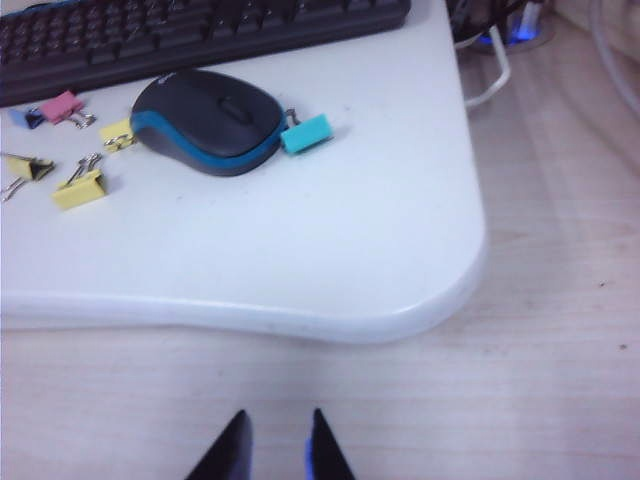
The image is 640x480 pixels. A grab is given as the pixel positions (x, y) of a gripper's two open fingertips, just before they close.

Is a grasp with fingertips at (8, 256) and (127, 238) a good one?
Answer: No

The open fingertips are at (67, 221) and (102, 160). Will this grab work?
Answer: Yes

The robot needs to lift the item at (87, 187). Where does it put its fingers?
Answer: [[30, 205], [139, 180]]

